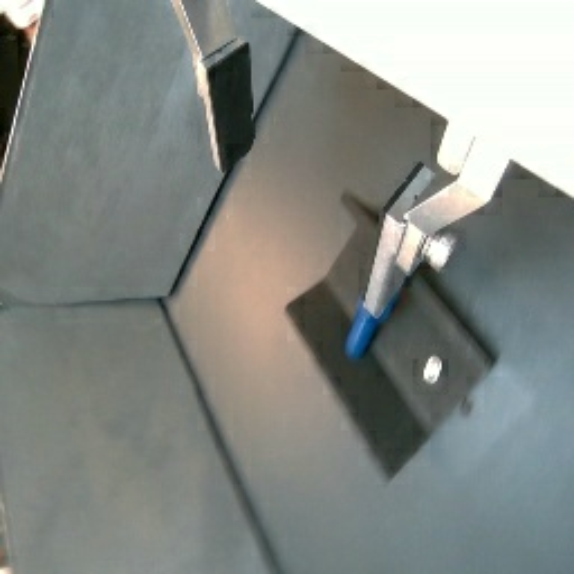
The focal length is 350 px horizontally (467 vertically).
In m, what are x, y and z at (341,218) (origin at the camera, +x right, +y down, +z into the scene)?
(0.051, -0.043, 0.294)

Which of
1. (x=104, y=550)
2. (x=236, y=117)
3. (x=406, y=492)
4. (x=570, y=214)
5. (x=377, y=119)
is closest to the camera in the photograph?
(x=236, y=117)

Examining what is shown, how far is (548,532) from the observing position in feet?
0.668

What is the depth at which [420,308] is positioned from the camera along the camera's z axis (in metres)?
0.246

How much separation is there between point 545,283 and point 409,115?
0.417 ft

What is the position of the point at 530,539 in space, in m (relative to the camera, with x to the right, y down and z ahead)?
(0.150, 0.114, 0.208)

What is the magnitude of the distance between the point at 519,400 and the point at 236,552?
252 mm

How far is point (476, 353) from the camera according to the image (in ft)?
0.613

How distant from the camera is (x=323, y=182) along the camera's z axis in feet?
1.005

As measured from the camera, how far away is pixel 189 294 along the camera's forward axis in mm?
409

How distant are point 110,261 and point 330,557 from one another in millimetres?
333

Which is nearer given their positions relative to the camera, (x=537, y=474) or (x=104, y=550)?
(x=537, y=474)

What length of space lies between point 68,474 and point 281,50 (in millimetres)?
377

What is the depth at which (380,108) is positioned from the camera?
0.278 meters

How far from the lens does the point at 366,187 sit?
0.927ft

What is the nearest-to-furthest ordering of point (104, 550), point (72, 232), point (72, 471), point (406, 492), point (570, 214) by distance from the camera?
1. point (570, 214)
2. point (406, 492)
3. point (104, 550)
4. point (72, 471)
5. point (72, 232)

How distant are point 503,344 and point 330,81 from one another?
20.8 cm

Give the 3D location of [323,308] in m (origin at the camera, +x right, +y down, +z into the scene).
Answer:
(0.035, 0.013, 0.280)

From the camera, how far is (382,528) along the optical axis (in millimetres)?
262

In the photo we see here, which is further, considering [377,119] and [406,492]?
[377,119]

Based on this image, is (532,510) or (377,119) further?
(377,119)

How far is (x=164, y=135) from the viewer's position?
36.1 cm

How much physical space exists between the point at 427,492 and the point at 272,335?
0.160 meters
